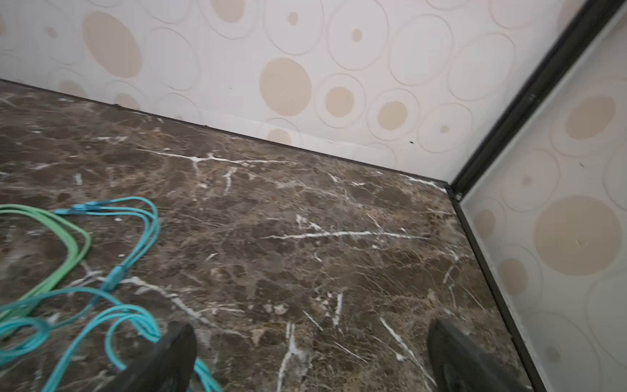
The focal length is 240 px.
Between the point at x=37, y=69 and the point at x=176, y=210, which is further from where the shot was taken? Reply in plain English. -> Probably the point at x=37, y=69.
I want to know how far the point at x=506, y=167 is from the camera. Reply in plain English. -> Around 46.8 centimetres.
From the camera's point of view, is the point at x=511, y=98 or the point at x=557, y=261 farther away? Reply in plain English. -> The point at x=511, y=98, I'd say.
In this picture, how far from the camera is the point at x=246, y=61? Reply in plain English. -> That's 45.8 centimetres.
What's the camera depth reading for the point at x=284, y=220? Reply in plain English. -> The camera is 37.6 centimetres from the point at x=284, y=220.
If you measured straight from the point at x=284, y=220 to the point at x=37, y=69 with a ruler, what would you get? Reply in plain English. -> ~60.4 centimetres
Could you tell me how far apart the point at x=506, y=167 and the point at x=176, y=210 really are? Reply in plain English. -> It's about 58.6 centimetres.
The point at x=511, y=98 to the point at x=557, y=261, how far? Reply in plain English. -> Estimated: 27.4 centimetres.
